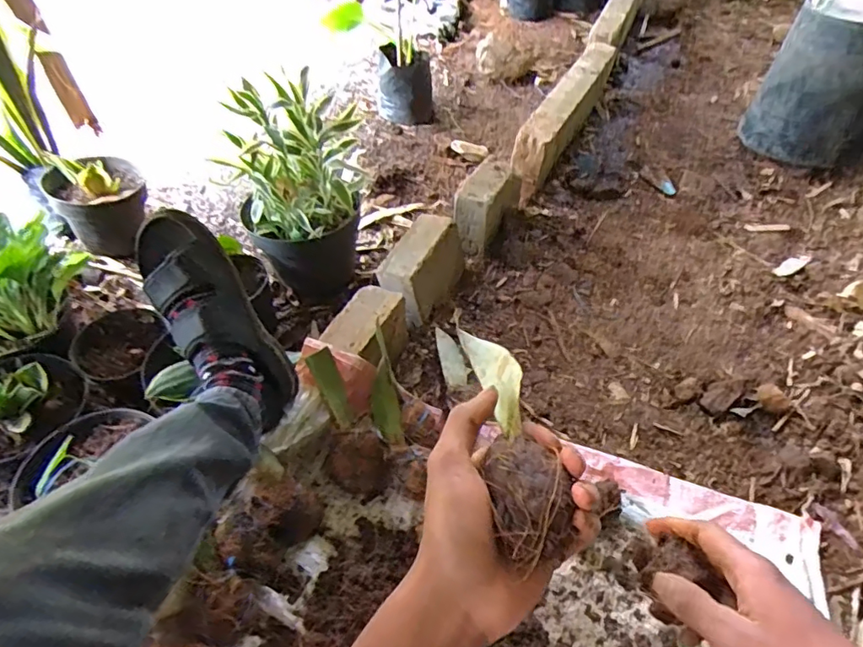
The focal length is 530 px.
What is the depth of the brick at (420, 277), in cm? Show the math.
Edge pixels: (450, 217), (389, 291)
Physical size: about 18.2 cm
Size in pixels = sqrt((450 - 389)^2 + (291 - 217)^2) = 96 px
Depth = focal length * physical size / size in pixels = 530 * 18.2 / 96 = 100.5 cm
